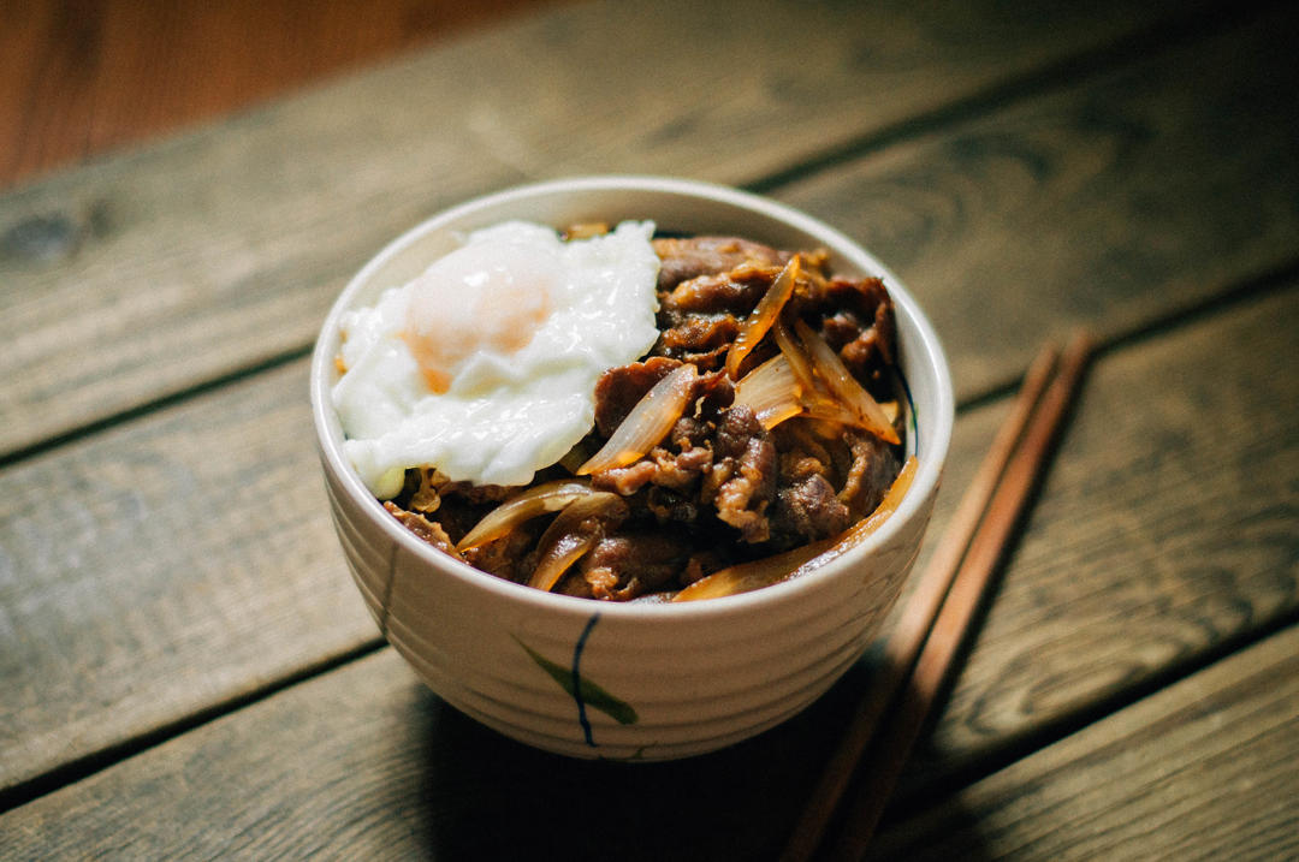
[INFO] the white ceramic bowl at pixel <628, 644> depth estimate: 329 millimetres
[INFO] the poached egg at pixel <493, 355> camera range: 373 millimetres
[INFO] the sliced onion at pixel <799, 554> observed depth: 358 millimetres
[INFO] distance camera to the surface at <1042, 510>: 460 millimetres
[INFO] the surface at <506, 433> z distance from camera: 358 millimetres
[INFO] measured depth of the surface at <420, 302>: 380 millimetres
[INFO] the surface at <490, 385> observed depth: 372 millimetres
